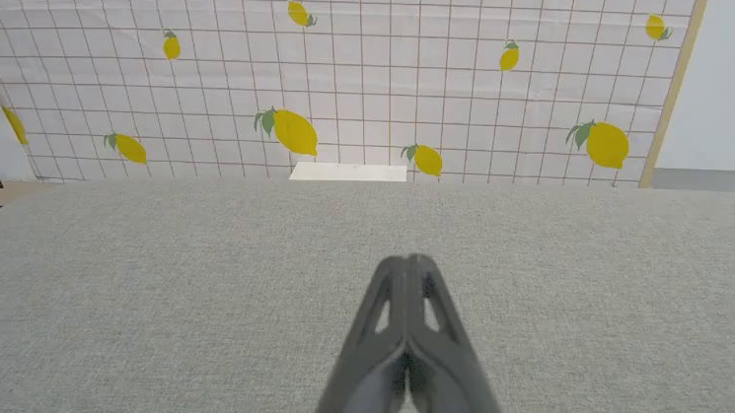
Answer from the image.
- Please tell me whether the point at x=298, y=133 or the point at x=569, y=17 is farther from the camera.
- the point at x=298, y=133
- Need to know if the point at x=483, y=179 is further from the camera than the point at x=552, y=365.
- yes
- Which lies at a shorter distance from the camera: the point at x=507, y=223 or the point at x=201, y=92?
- the point at x=507, y=223
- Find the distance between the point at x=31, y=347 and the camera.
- 26.7 centimeters
